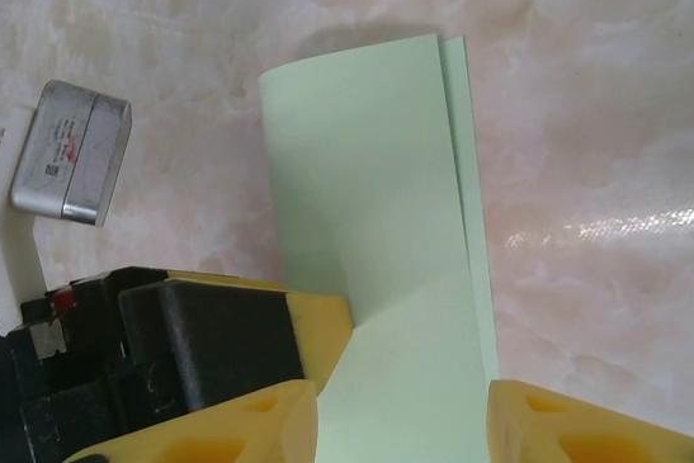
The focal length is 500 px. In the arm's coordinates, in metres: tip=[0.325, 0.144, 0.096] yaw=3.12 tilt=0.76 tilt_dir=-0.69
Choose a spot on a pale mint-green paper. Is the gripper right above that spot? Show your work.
Pale mint-green paper: at (376, 231)
Going straight down, the gripper lands at: (564, 317)
Gap right in the image: about -0.080 m
Gap up in the image: about 0.027 m
Image right, in the arm's axes = (cos(yaw), sin(yaw)) = (cos(3.12), sin(3.12)) = (-1.000, 0.022)
Image up, in the arm's axes = (-sin(yaw), cos(yaw)) = (-0.022, -1.000)
Move = gap right * image right + gap up * image up = -0.080 * (-1.000, 0.022) + 0.027 * (-0.022, -1.000) = (0.079, -0.029) m
New position = tip + move = (0.325, 0.144) + (0.079, -0.029) = (0.404, 0.115) m
Distance to move = sqrt(0.079^2 + (-0.029)^2) = 0.084 m
Lined up (within 0.02 m)? 0.084 >= 0.02, so no
